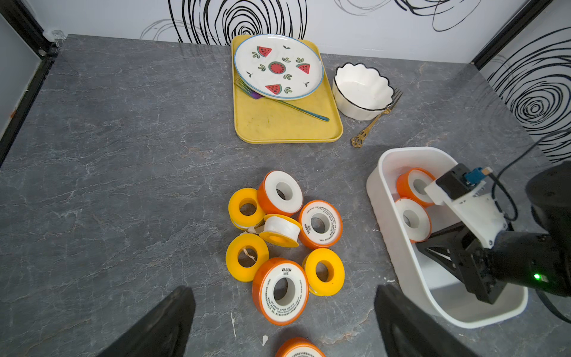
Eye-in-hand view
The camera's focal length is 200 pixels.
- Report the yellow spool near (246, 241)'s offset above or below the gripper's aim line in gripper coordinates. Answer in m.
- down 0.111 meters
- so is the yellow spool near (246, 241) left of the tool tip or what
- yes
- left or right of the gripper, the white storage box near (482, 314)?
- right
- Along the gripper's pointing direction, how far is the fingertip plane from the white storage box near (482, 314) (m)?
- 0.098 meters
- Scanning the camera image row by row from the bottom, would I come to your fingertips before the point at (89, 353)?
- no
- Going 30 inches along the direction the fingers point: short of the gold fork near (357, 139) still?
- no
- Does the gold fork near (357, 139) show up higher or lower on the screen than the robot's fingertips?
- higher
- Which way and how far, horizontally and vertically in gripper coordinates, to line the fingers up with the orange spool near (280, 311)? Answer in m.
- left 0.004 meters / down 0.158 meters
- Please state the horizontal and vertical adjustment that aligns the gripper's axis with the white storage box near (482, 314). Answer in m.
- right 0.264 meters / down 0.178 meters
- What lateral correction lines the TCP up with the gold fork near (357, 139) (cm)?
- right 15.8 centimeters
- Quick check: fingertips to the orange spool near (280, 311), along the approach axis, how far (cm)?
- 8.9 centimeters
